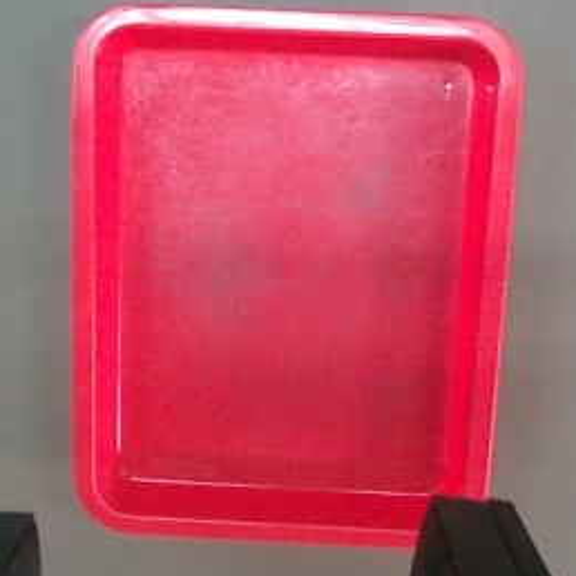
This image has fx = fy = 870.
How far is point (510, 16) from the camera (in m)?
0.526
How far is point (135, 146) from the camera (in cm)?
54.7
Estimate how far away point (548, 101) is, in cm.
53.3
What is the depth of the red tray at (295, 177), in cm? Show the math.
True size ~ 33.0 cm
Edge pixels: (278, 538), (300, 12)
Size in pixels = sqrt((300 - 278)**2 + (538 - 12)**2) = 526 px
Depth = focal length * true size / size in pixels = 870 * 33.0 / 526 = 54.6 cm
